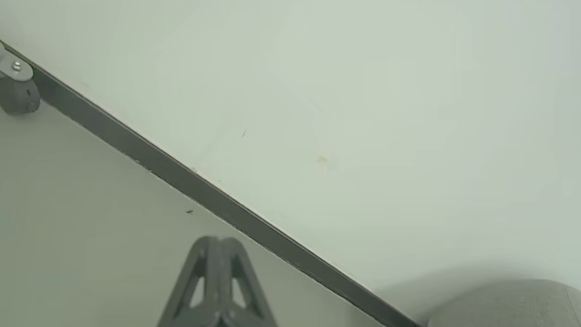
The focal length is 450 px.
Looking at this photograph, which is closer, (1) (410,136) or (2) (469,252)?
(1) (410,136)

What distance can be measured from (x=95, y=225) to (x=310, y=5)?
40.3cm

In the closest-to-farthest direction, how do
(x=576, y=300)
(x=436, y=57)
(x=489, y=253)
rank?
(x=436, y=57) < (x=576, y=300) < (x=489, y=253)

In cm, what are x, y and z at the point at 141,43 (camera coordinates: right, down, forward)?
(-20.6, -16.7, 62.2)

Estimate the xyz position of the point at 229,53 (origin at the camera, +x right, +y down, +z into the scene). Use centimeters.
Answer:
(-8.3, -14.7, 62.0)

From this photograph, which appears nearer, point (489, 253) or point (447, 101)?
point (447, 101)

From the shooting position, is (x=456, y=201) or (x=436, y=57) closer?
(x=436, y=57)

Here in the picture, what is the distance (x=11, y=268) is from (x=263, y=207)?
0.407 m

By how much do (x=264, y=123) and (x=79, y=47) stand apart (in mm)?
292

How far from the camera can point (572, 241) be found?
0.713m

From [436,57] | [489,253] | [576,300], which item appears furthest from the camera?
[489,253]

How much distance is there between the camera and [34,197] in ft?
1.805

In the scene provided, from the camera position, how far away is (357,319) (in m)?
0.831

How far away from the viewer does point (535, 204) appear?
0.688 metres

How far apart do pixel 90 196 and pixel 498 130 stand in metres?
0.568

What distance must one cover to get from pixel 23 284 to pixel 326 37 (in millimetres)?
481

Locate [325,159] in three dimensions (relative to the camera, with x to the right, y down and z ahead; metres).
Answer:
(0.052, -0.003, 0.690)

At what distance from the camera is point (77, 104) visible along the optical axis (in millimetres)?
677

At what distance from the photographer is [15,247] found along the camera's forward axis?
487mm

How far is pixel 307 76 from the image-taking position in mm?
626

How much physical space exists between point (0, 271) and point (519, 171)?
69.2cm

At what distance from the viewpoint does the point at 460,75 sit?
60.9cm

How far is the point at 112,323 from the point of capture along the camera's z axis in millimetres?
505
